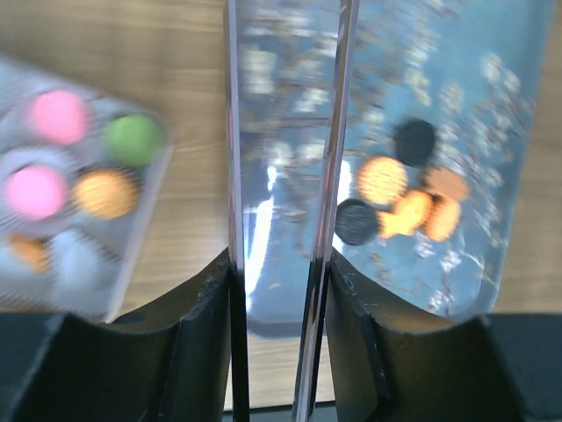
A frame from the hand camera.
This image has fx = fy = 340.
In this image, is the spot at (479, 168) over 70 cm away from the camera?
=> No.
Find the distance between the spot at (216, 79) and the camera. [cm]
=> 31.0 cm.
Say how far the spot at (199, 219) is from the spot at (384, 23). [cm]
=> 25.7 cm.
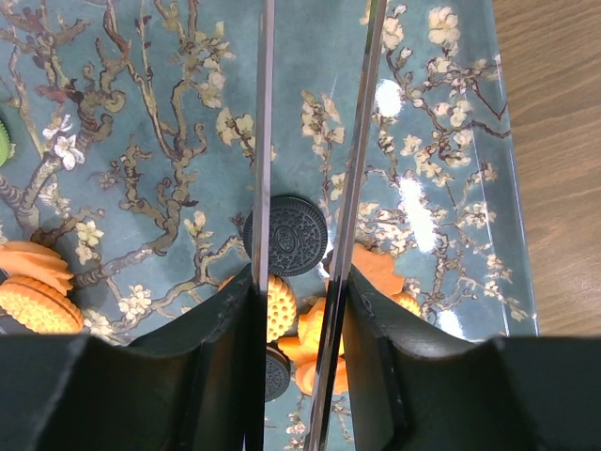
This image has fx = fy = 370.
In this image, is the spot at (242, 27) over 9.6 cm away from the camera?
=> Yes.
Find the distance between the spot at (306, 135) and the camera. [cm]
=> 19.0 cm.
Say how far the spot at (304, 250) is from the spot at (224, 405). [cm]
=> 12.3 cm.
